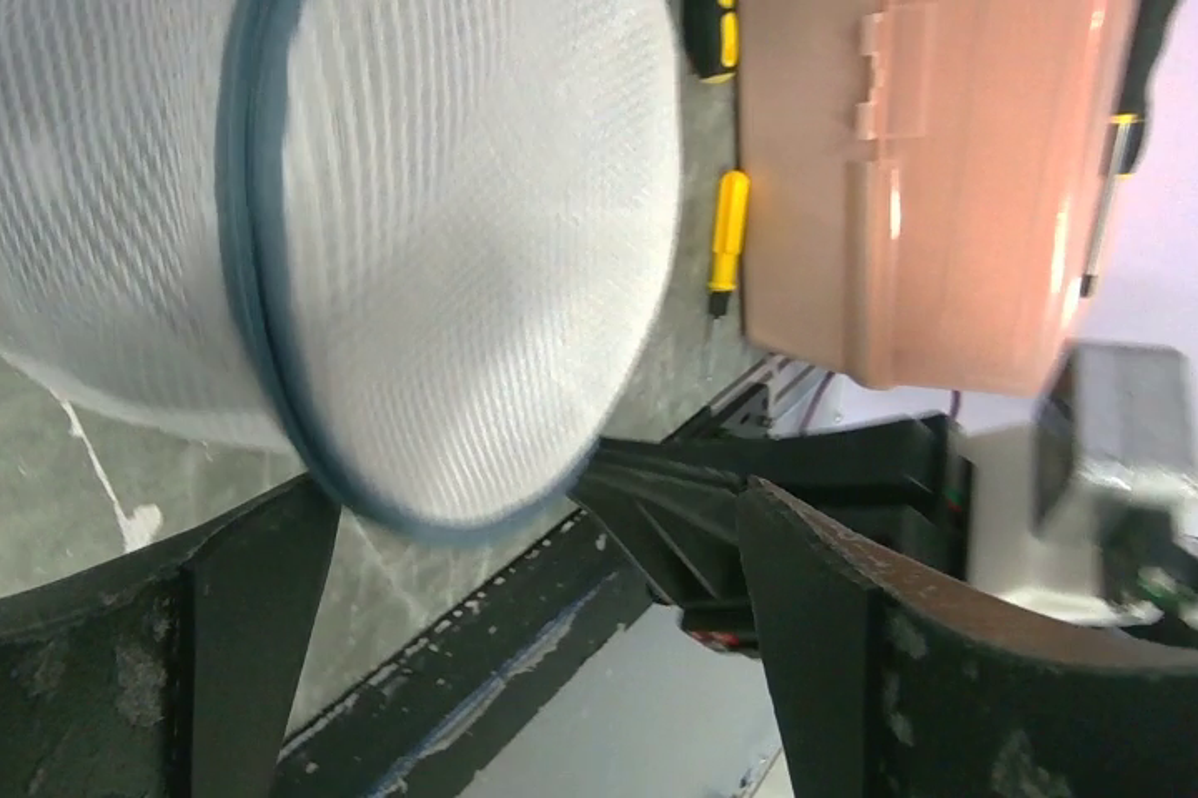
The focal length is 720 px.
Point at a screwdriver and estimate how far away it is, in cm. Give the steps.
Location: (734, 187)
Edge pixels: (716, 324), (736, 171)
Span in the image = √((736 − 716)² + (324 − 171)²) = 154 px
Physical span ≈ 10.7 cm
Depth = focal length × physical span ÷ span in the image = 720 × 10.7 ÷ 154 = 50.0 cm
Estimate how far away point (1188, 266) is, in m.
0.546
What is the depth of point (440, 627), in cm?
38.1
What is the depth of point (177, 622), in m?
0.088
